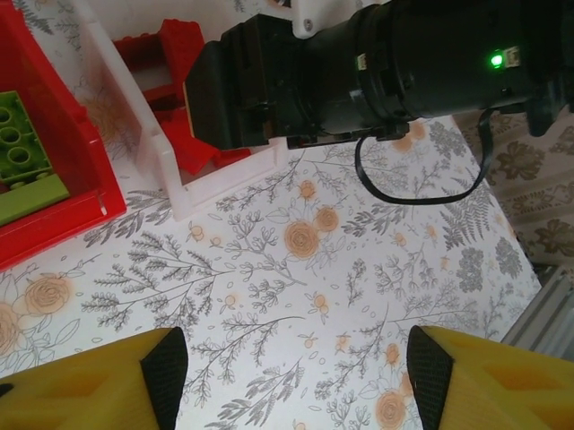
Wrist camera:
Input: Does the part of the red container @ (70, 139) lie within pixel columns width / 2 to width?
Output: No.
Input: Pulling the small lime-green plastic toy brick @ (24, 199) toward the side edge of the photo it's closest to: left or right?
Output: Left.
